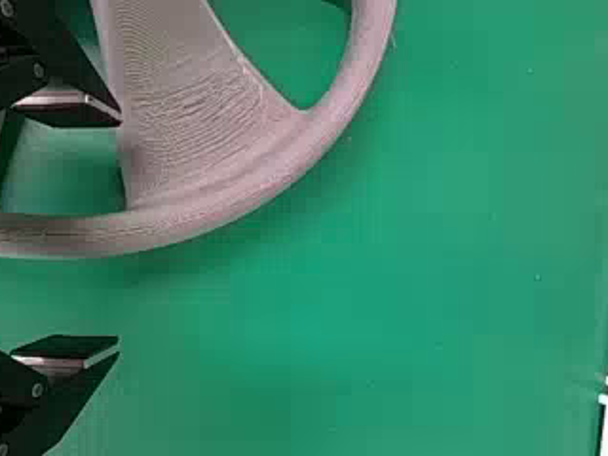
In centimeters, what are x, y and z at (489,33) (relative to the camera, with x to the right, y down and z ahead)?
(13.5, -14.2, 29.9)

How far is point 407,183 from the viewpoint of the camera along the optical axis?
0.267 m

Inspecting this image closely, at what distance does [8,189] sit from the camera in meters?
0.189

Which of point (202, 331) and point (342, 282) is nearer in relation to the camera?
point (202, 331)

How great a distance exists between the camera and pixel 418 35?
273 mm

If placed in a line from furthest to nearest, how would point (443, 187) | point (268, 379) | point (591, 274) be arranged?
point (591, 274)
point (443, 187)
point (268, 379)

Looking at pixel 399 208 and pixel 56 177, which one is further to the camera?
pixel 399 208

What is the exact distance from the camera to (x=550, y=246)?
32.1cm

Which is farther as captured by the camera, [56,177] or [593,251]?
[593,251]

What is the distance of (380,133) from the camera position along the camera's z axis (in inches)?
10.24

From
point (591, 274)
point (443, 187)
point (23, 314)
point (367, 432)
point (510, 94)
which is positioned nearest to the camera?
point (23, 314)

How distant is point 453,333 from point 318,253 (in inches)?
4.60

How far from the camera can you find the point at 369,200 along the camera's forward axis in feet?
0.839

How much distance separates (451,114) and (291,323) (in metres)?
0.178

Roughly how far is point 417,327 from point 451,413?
6.8cm

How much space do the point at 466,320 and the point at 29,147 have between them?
0.281 meters

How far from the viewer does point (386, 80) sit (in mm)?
263

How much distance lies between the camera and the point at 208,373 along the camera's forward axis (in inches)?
8.57

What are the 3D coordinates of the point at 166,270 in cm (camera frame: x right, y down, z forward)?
(-7.1, 2.2, 21.1)

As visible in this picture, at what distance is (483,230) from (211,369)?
206 millimetres

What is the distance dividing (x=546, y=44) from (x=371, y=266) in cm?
23.5

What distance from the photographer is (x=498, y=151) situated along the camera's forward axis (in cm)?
30.0

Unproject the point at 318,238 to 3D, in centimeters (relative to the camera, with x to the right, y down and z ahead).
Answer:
(0.8, 0.6, 24.2)
